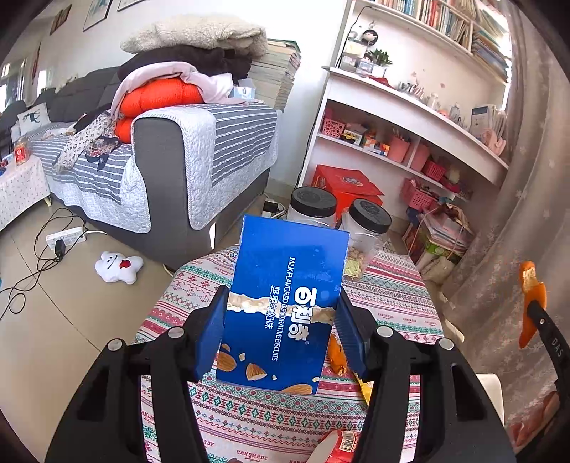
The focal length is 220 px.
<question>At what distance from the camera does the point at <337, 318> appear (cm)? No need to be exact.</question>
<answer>Looks like 10 cm.</answer>
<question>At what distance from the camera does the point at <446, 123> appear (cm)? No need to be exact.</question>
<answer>Looks like 57 cm.</answer>
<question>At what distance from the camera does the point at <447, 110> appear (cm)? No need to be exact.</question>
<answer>Looks like 79 cm.</answer>
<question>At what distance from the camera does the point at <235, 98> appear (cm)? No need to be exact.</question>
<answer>Looks like 61 cm.</answer>
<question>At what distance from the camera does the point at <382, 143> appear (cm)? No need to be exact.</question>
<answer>Looks like 96 cm.</answer>
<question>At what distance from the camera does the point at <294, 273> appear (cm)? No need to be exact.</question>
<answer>Looks like 11 cm.</answer>
